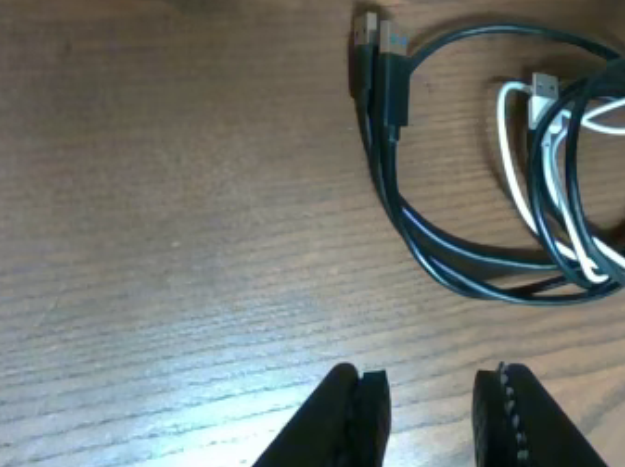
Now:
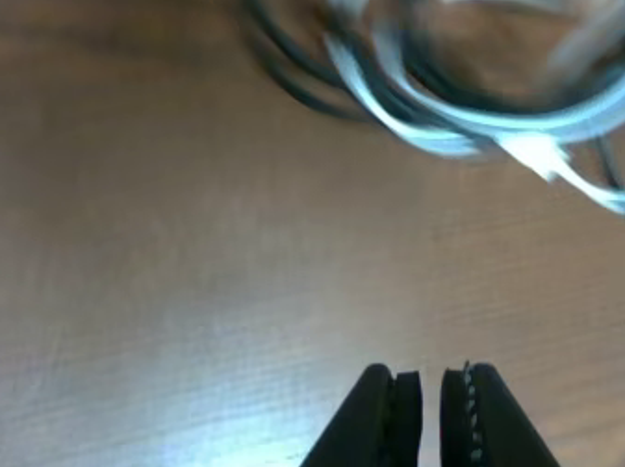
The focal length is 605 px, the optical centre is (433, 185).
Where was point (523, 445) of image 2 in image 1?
on the gripper
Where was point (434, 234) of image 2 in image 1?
[428, 181]
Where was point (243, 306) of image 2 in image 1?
[246, 241]
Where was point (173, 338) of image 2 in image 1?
[179, 268]
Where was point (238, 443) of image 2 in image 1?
[239, 370]
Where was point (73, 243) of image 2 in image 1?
[85, 175]
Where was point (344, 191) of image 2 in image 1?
[342, 137]
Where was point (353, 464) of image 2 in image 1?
on the gripper
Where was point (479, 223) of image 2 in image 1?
[471, 172]
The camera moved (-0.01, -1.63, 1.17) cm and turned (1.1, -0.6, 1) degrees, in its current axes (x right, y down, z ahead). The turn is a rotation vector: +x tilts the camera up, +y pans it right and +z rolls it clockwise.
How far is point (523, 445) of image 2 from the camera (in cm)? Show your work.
In image 1: it moves with the camera, so can't triangulate
Estimated depth ≈ 6.7 cm
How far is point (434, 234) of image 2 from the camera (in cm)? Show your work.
In image 1: (428, 181)
Lens distortion: small
With the camera's turn undone = (428, 181) rotated by (-1.1, 0.6, -1) degrees = (434, 193)
Shift in y = 193 - 234 = -41 px
Pixels from centre = 193 - 185 = 8 px
Depth = (focal length * move down - pixels from centre * move ahead) / shift = (605 * (-1.63) - 8 * 1.17) / (-41) = (-986.15 - 9.36) / (-41) = -995.51 / (-41) = 24.3 cm
